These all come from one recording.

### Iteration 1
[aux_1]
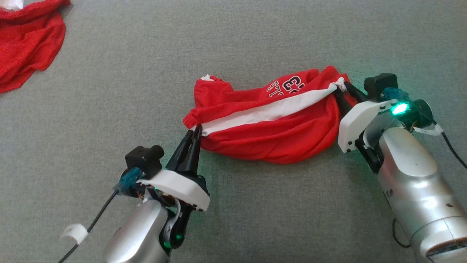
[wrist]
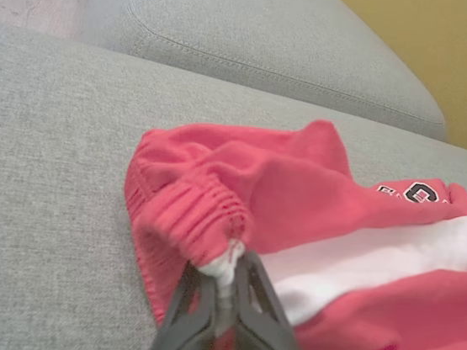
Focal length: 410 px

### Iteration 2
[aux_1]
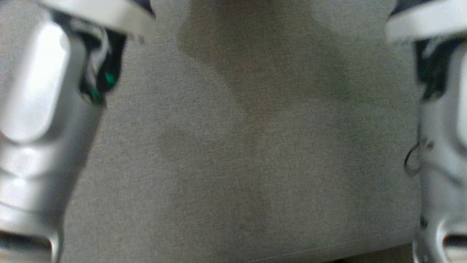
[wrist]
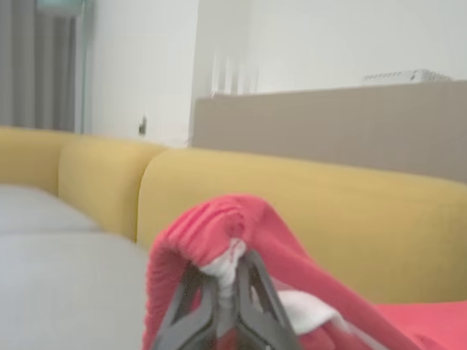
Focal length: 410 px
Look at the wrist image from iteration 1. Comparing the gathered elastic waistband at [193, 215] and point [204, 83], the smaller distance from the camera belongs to the gathered elastic waistband at [193, 215].
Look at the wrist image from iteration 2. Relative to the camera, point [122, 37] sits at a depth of 257.3 cm.
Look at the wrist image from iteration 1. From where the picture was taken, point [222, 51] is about 52.2 cm away.
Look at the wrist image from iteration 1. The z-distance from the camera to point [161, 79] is 31.1 cm.
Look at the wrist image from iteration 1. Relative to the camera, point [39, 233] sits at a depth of 15.3 cm.
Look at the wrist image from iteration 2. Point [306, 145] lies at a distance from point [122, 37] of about 173.0 cm.
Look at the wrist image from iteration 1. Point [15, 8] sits 114.9 cm from the camera.
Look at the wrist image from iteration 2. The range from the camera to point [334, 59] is 158.0 cm.
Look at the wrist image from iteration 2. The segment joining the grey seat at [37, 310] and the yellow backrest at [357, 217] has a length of 61.3 cm.
